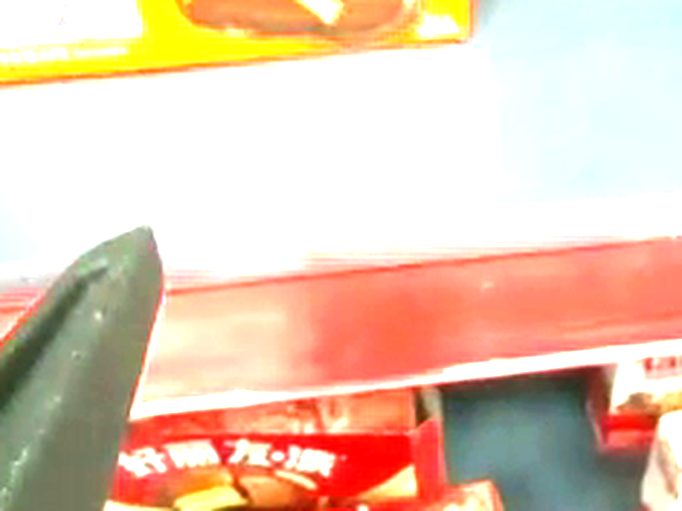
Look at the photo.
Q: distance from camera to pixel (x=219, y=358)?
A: From where the picture was taken, pixel (x=219, y=358) is about 290 millimetres away.
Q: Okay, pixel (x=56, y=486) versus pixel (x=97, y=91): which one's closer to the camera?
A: Comparing pixel (x=56, y=486) and pixel (x=97, y=91), the smaller distance from the camera belongs to pixel (x=56, y=486).
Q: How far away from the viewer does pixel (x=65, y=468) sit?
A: From the viewpoint of this photo, pixel (x=65, y=468) is 99 millimetres away.
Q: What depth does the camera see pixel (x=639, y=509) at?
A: The depth of pixel (x=639, y=509) is 623 millimetres.
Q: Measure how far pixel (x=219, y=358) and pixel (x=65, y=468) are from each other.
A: Pixel (x=219, y=358) and pixel (x=65, y=468) are 192 millimetres apart.
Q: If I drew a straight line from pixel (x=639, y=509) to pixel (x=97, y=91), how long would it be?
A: The estimated distance from pixel (x=97, y=91) to pixel (x=639, y=509) is 458 millimetres.
